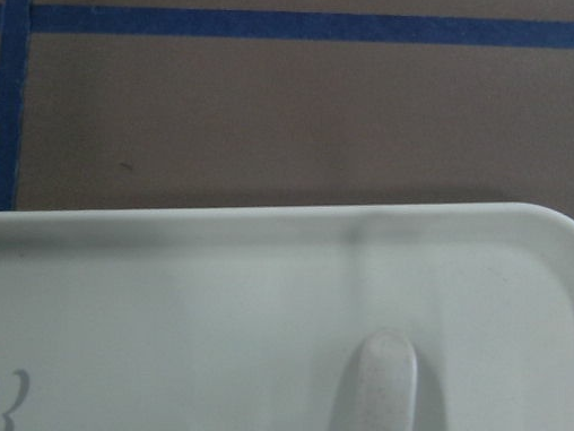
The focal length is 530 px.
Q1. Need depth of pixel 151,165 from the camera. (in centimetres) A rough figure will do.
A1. 18

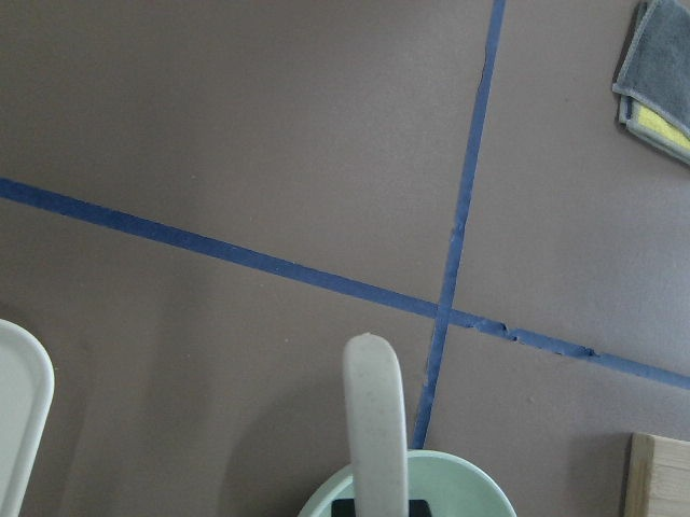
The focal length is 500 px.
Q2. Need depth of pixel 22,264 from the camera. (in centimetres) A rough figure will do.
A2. 25

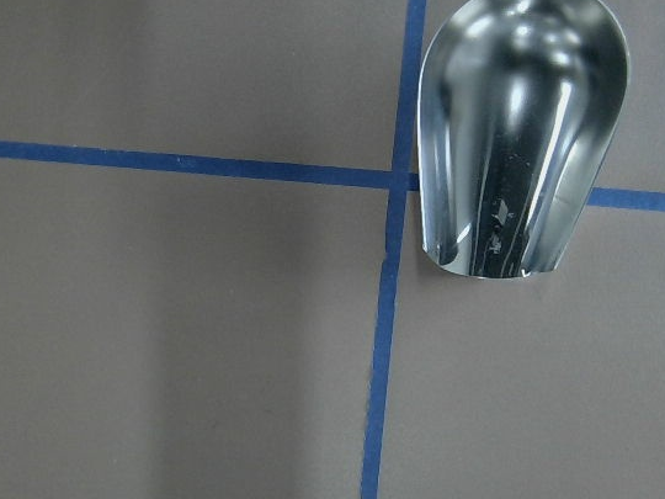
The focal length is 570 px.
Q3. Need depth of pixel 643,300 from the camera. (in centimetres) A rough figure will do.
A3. 31

